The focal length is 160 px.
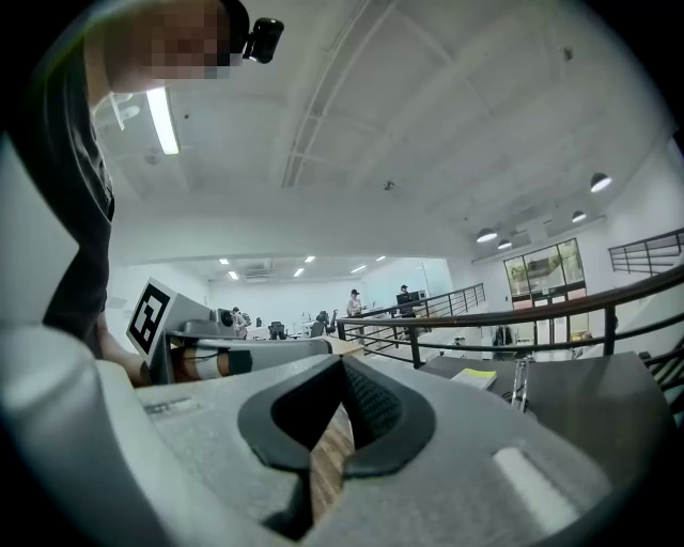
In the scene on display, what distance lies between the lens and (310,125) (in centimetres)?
164.2

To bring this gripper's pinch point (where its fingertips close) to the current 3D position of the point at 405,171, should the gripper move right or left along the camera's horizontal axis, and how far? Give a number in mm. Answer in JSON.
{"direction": "right", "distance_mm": 1281}

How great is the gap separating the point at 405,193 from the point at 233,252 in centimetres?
381.0

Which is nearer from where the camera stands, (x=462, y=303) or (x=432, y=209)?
(x=432, y=209)

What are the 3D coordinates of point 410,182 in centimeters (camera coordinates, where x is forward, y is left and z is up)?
(316.4, -150.1, 204.0)

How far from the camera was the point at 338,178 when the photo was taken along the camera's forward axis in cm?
281.3

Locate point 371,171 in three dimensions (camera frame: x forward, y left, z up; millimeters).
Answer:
(2820, -541, 1995)

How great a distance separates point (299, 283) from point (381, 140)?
5.736 metres

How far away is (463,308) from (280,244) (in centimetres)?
604.4

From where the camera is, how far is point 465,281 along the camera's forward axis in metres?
5.148

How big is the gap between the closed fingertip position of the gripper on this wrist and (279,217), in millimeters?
2838

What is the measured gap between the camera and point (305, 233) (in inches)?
106.77

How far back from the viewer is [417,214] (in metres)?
3.995

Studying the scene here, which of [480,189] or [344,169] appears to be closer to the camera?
[344,169]

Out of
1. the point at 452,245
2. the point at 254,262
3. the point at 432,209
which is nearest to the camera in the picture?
the point at 432,209

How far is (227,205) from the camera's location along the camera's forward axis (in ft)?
7.166

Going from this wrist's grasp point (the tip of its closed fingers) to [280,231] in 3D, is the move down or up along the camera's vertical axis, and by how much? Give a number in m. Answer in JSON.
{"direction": "up", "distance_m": 0.754}

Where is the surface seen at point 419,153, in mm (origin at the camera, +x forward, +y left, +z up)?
(2442, -1420, 2254)

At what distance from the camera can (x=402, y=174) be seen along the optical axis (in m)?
2.951

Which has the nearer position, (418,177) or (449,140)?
(449,140)

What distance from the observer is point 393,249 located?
11.738 feet

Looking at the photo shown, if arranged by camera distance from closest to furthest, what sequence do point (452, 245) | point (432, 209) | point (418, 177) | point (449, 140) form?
point (449, 140) → point (418, 177) → point (432, 209) → point (452, 245)

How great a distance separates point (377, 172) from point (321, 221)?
151.8 centimetres

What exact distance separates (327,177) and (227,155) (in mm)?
1740

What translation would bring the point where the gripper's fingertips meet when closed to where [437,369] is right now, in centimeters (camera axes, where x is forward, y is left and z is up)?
(73.4, -59.8, -55.1)

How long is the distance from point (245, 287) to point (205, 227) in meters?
4.306

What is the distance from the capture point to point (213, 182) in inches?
82.18
